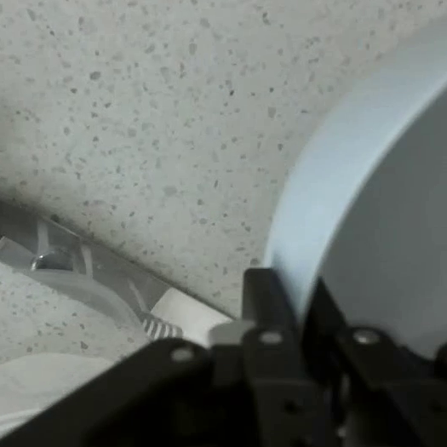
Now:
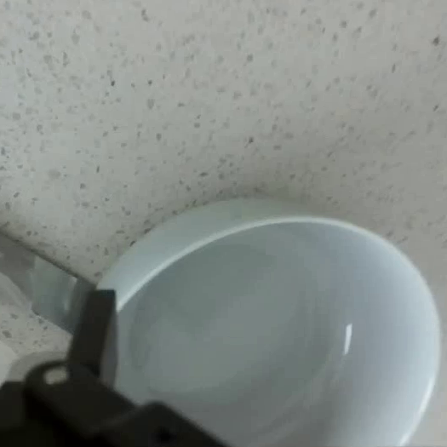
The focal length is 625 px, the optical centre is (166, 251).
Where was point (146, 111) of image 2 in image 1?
[266, 121]
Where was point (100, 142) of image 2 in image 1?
[218, 156]
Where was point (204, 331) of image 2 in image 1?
hidden
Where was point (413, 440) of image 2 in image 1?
out of view
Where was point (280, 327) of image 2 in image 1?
hidden
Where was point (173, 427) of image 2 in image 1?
on the gripper
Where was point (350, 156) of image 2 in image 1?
out of view
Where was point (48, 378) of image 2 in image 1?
on the gripper
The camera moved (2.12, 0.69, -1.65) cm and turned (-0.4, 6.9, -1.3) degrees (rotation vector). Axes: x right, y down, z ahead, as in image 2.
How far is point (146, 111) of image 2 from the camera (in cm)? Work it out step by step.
Match in image 1: (266, 121)
Lens distortion: small
With the camera's turn undone = (266, 121) rotated by (0.4, -6.9, 1.3) degrees = (193, 119)
Shift in x = 193 - 146 = 47 px
Pixels from centre = 193 - 166 = 27 px
Depth = (focal length × move right - pixels from centre × move ahead) / shift = (625 × 2.12 - 27 × (-1.65)) / 47 = (1325 - (-44.55)) / 47 = 1369.55 / 47 = 29.1 cm
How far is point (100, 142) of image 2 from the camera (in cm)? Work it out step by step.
Match in image 1: (218, 156)
Lens distortion: small
With the camera's turn undone = (218, 156) rotated by (0.4, -6.9, 1.3) degrees = (145, 152)
Shift in x = 145 - 100 = 45 px
Pixels from centre = 145 - 166 = -21 px
Depth = (focal length × move right - pixels from centre × move ahead) / shift = (625 × 2.12 - (-21) × (-1.65)) / 45 = (1325 - 34.65) / 45 = 1290.35 / 45 = 28.7 cm
